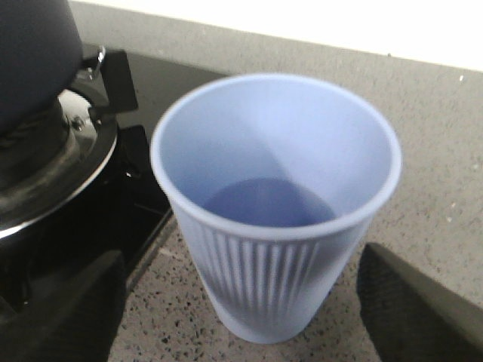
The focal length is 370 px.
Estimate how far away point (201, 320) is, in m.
0.188
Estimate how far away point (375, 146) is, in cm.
13.3
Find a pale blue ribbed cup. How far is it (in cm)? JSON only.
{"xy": [297, 130], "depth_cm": 15.8}
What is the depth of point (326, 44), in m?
0.398
